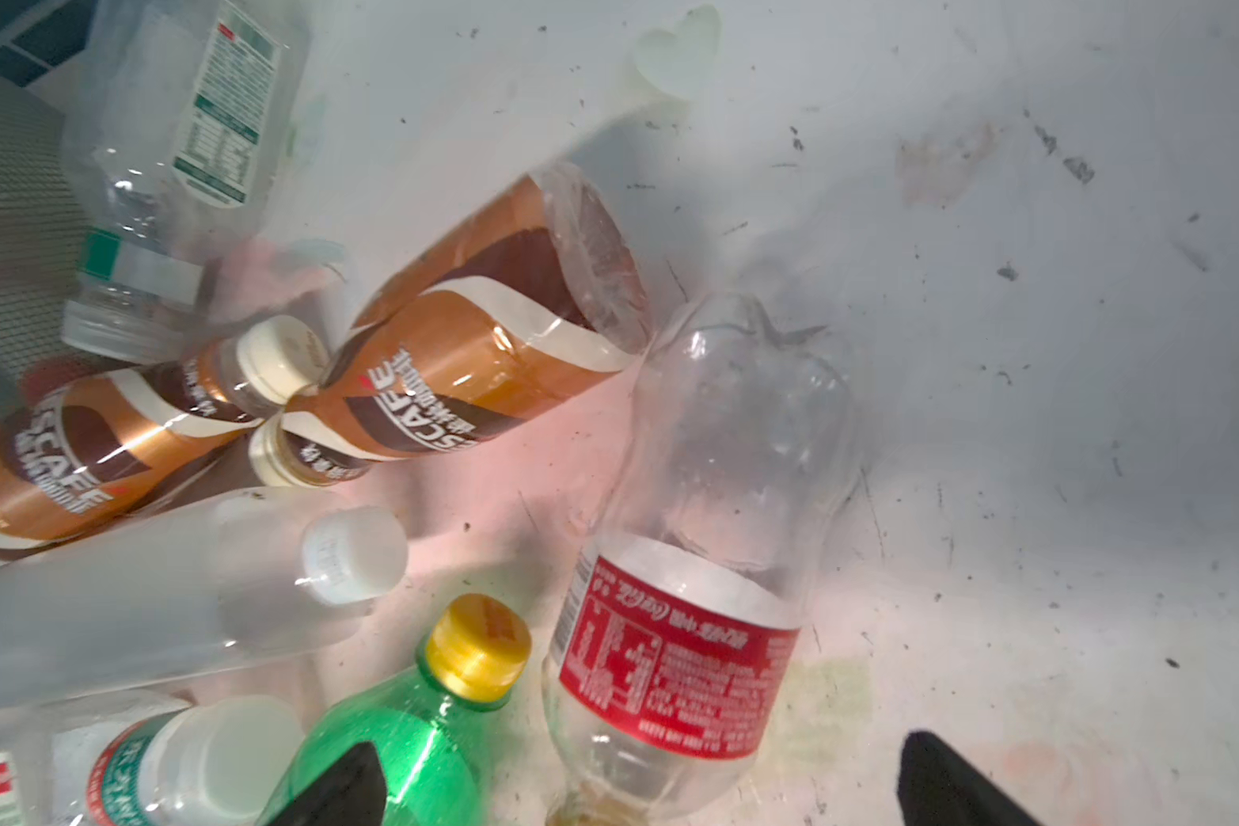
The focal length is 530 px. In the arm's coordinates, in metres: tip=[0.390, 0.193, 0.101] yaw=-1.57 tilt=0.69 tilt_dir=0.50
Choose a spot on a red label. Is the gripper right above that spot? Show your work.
Red label: pixel (673, 669)
Going straight down, the gripper lands at: (675, 718)
Offset right in the image ≈ 0.000 m
Offset up in the image ≈ 0.010 m
Image right, in the arm's axes = (cos(yaw), sin(yaw)) = (cos(-1.57), sin(-1.57)) = (0.001, -1.000)
Image up, in the arm's axes = (-sin(yaw), cos(yaw)) = (1.000, 0.001)
Move = offset right × image right + offset up × image up = 0.000 × (0.001, -1.000) + 0.010 × (1.000, 0.001) = (0.010, 0.000) m
Goal = tip + move = (0.390, 0.193) + (0.010, 0.000) = (0.400, 0.193) m
Length of the move = √(0.010² + 0.000²) = 0.010 m
Lined up (within 0.02 m)? 0.010 < 0.02, so yes
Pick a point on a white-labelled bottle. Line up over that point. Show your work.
White-labelled bottle: pixel (240, 580)
Going straight down, the gripper lands at: (675, 718)
Offset right in the image ≈ -0.152 m
Offset up in the image ≈ 0.023 m
Image right, in the arm's axes = (cos(yaw), sin(yaw)) = (cos(-1.57), sin(-1.57)) = (0.001, -1.000)
Image up, in the arm's axes = (-sin(yaw), cos(yaw)) = (1.000, 0.001)
Move = offset right × image right + offset up × image up = -0.152 × (0.001, -1.000) + 0.023 × (1.000, 0.001) = (0.023, 0.152) m
Goal = tip + move = (0.390, 0.193) + (0.023, 0.152) = (0.413, 0.345) m
Length of the move = √(0.023² + 0.152²) = 0.154 m
Lined up before the move (within 0.02 m)? 0.154 ≥ 0.02, so no
